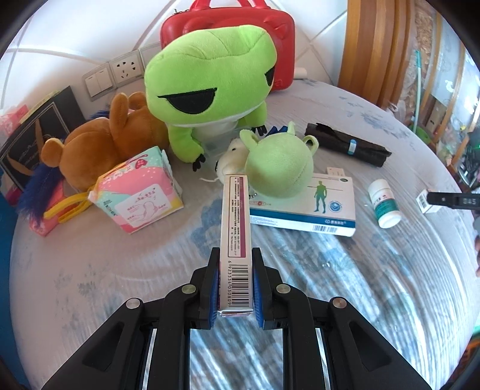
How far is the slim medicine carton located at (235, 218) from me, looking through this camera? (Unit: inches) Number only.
4.7
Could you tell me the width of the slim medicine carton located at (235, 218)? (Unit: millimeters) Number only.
18
